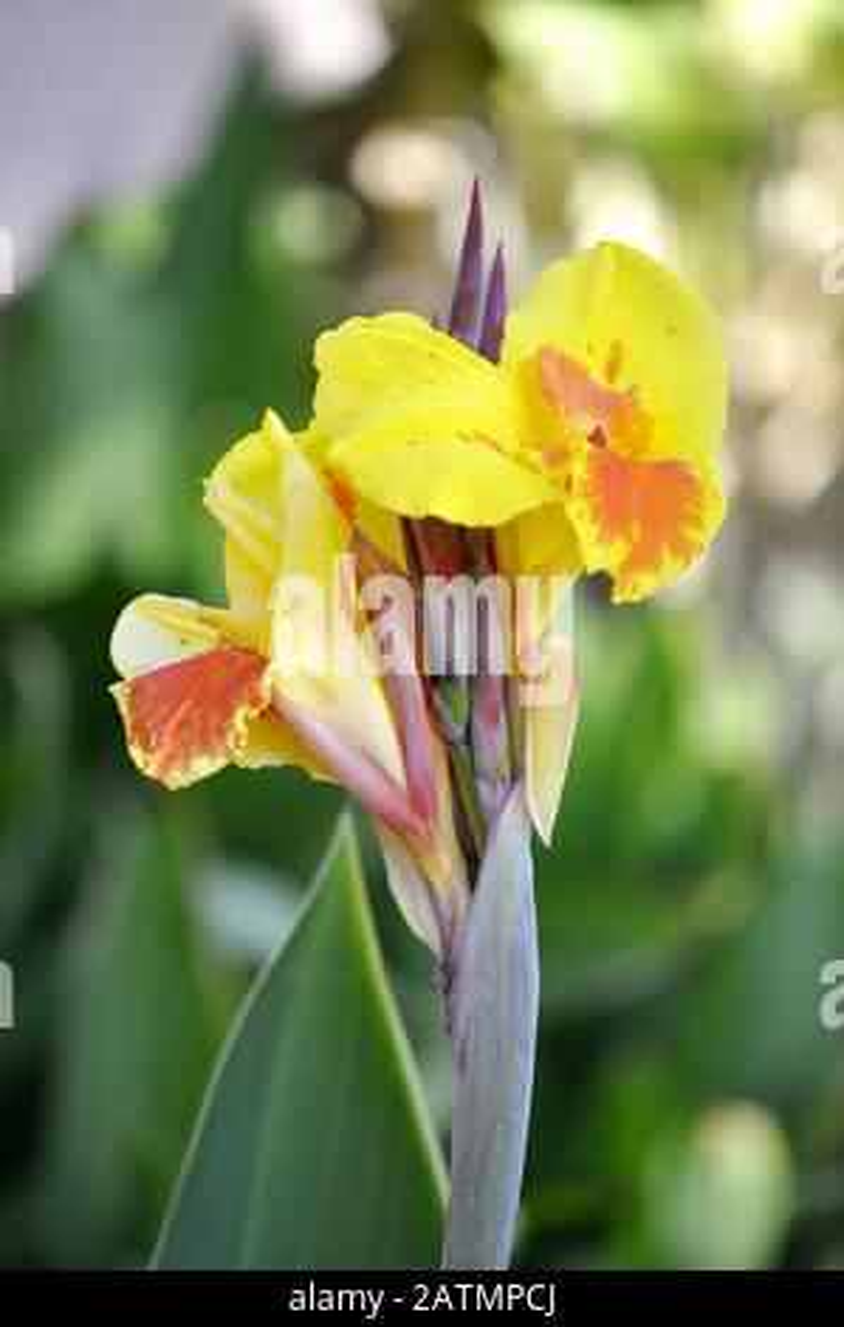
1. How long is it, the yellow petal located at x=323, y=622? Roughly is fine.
About 78 mm
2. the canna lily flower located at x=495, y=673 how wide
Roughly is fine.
About 116 mm
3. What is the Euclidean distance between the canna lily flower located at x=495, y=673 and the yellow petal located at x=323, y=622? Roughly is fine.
About 38 mm
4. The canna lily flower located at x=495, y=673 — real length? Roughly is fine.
About 224 mm
